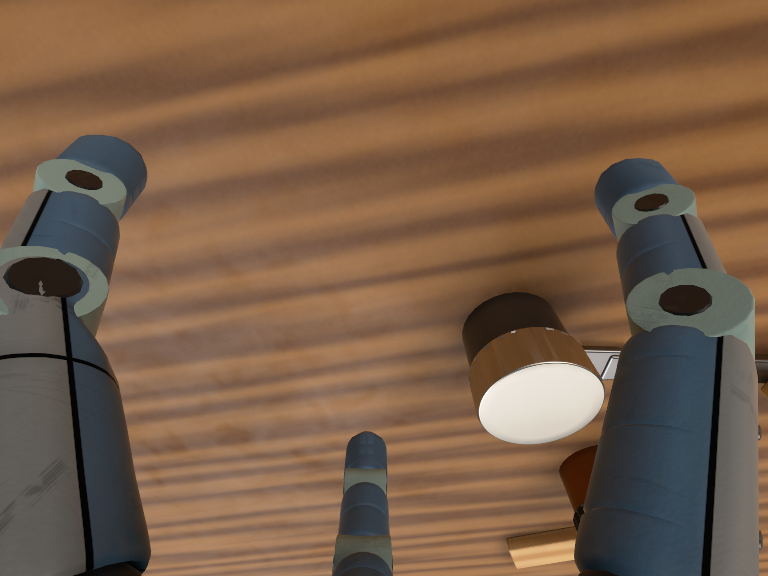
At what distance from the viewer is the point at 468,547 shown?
420 millimetres

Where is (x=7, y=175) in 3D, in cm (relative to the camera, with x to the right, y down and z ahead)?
(-18.7, -5.6, 19.7)

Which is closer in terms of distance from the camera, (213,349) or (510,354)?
(510,354)

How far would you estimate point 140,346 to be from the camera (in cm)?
26.0

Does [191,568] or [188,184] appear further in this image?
[191,568]

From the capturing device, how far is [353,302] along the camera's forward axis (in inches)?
9.51

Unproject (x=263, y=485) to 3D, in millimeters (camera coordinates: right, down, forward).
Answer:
(-107, 175, 352)

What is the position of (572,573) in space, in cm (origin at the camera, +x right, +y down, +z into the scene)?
(21.7, 32.9, 45.8)

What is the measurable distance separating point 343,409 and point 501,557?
0.293 meters

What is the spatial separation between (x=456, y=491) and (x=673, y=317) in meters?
0.344

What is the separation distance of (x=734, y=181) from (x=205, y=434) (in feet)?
1.234

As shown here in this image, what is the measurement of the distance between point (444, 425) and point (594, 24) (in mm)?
262

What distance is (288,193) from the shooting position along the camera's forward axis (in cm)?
20.3

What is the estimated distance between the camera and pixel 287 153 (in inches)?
7.55

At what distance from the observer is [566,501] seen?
37.1 centimetres

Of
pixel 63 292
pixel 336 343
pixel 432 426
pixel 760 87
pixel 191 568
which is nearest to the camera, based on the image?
pixel 63 292

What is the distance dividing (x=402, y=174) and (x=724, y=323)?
0.156 m

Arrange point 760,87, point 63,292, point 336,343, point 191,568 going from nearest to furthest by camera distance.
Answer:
point 63,292 < point 760,87 < point 336,343 < point 191,568

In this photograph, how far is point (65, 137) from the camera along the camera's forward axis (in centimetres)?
18.7

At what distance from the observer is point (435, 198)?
0.673ft

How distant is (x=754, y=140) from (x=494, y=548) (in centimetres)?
42.2

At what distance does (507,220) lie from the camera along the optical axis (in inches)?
8.35

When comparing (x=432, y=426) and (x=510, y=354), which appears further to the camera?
(x=432, y=426)
